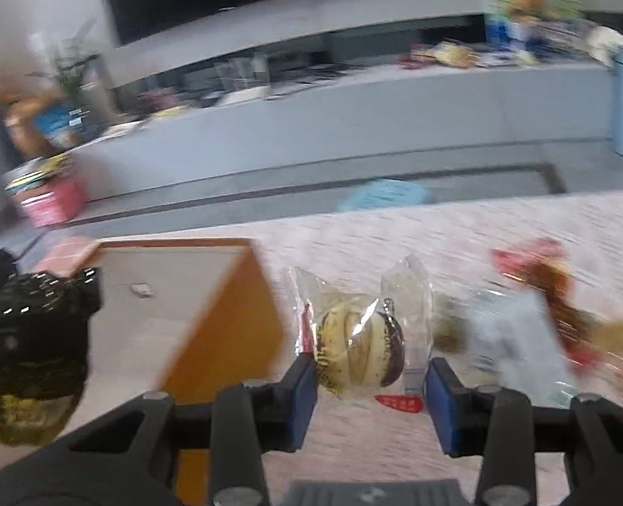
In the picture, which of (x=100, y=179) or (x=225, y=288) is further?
(x=100, y=179)

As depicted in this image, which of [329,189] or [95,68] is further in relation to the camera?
[95,68]

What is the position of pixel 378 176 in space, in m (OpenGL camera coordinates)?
(0.244, 0.282, -1.646)

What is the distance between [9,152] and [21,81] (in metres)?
0.423

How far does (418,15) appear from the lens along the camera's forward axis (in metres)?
1.665

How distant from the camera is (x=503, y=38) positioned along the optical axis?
5.210 ft

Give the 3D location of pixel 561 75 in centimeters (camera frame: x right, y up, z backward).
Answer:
(89.9, 66.5, -141.4)

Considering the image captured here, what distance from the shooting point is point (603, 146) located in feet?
4.801

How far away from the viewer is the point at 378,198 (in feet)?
3.930

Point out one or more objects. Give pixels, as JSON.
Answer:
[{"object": "clear-wrapped round pastry", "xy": [360, 351]}]

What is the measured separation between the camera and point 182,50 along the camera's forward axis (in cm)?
195.1

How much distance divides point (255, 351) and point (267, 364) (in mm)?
29

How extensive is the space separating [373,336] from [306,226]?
0.504m

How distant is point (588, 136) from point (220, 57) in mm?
1631

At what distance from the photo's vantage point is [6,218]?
8.116 ft

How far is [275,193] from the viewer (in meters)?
1.725

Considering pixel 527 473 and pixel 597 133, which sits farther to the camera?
pixel 597 133

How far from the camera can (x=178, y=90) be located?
2086mm
